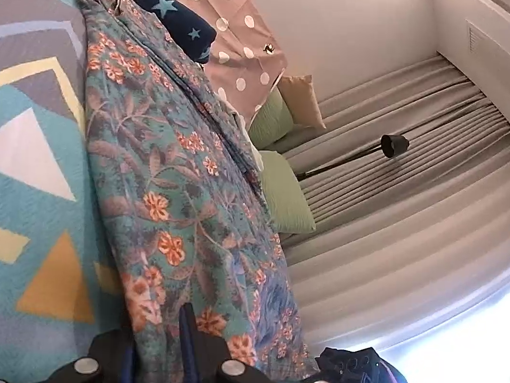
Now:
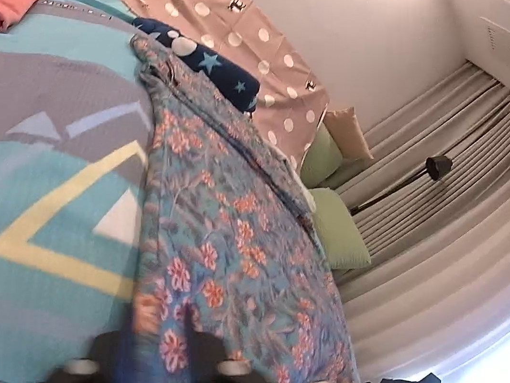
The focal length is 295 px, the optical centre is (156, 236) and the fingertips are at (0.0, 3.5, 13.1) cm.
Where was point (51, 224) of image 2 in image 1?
out of view
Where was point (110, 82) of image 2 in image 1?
[41, 1]
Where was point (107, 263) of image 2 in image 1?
out of view
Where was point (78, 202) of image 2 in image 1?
out of view
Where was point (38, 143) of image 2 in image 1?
out of view
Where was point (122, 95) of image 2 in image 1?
[51, 13]
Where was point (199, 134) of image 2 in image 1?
[139, 62]
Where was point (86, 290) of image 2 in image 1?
out of view
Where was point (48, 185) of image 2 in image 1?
out of view
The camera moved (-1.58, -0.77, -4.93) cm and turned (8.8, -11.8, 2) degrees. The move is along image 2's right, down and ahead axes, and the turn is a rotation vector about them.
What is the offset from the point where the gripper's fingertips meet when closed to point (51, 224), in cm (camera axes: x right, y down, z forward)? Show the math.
Same point in image 1: out of view, so can't triangulate
Depth by eye ~ 13.4 cm
Right of the camera ~ -5.0 cm
Down from the camera ~ -0.5 cm
Offset = (right, down, depth) - fingertips = (-5.0, -0.5, 13.4) - (0.0, 3.5, 13.1) = (-5.0, -4.0, 0.3) cm
Would the fingertips close on that exact spot? no
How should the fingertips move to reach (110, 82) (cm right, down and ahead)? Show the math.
Same point in image 1: (41, 1)
Lens distortion: too large to triangulate
Depth by eye ~ 26.0 cm
Right of the camera ~ -4.5 cm
Down from the camera ~ -15.2 cm
Offset = (right, down, depth) - fingertips = (-4.5, -15.2, 26.0) - (0.0, 3.5, 13.1) = (-4.5, -18.7, 12.9) cm
Would the fingertips close on that exact spot? no
